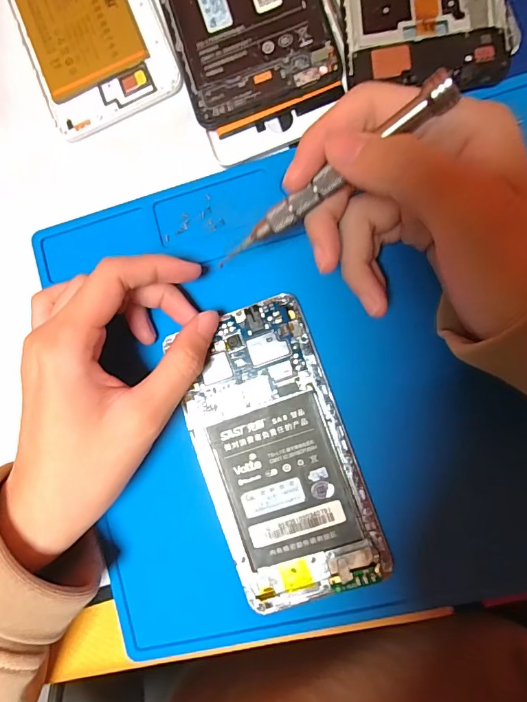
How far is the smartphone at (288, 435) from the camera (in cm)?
21.2
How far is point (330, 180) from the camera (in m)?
0.16
